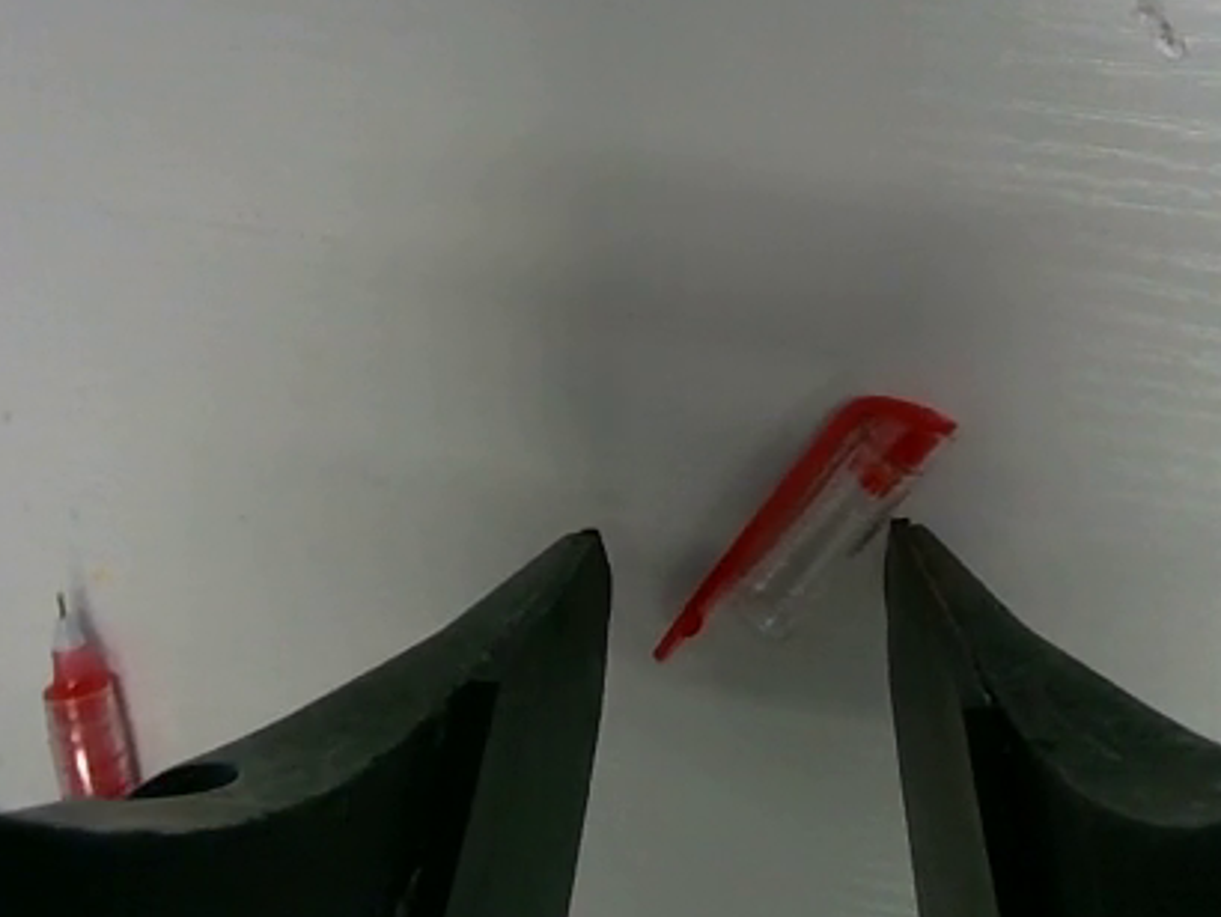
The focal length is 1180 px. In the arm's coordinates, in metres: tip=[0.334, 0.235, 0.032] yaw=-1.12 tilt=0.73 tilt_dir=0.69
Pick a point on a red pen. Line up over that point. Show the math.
Red pen: at (96, 760)
Spot straight below the gripper: (753, 545)
Gap right in the picture ~ -0.103 m
Gap up in the picture ~ -0.038 m
Picture right, in the arm's axes = (cos(yaw), sin(yaw)) = (cos(-1.12), sin(-1.12)) = (0.436, -0.900)
Picture up, in the arm's axes = (-sin(yaw), cos(yaw)) = (0.900, 0.436)
Move = gap right * picture right + gap up * picture up = -0.103 * (0.436, -0.900) + (-0.038) * (0.900, 0.436) = (-0.079, 0.076) m
Goal = tip + move = (0.334, 0.235) + (-0.079, 0.076) = (0.255, 0.311) m
Distance to move = sqrt((-0.079)**2 + 0.076**2) = 0.110 m
Lined up to begin with (within 0.02 m)? 0.110 >= 0.02, so no
